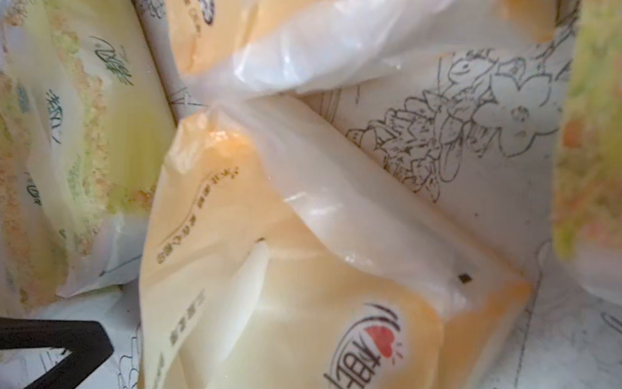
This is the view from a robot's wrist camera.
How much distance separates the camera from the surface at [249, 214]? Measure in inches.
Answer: 4.9
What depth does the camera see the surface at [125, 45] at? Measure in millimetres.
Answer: 220
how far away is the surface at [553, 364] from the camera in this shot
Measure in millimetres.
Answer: 106
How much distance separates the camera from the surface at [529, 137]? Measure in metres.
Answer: 0.107
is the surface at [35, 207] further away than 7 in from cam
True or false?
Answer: True
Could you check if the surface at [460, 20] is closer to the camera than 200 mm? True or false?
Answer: True
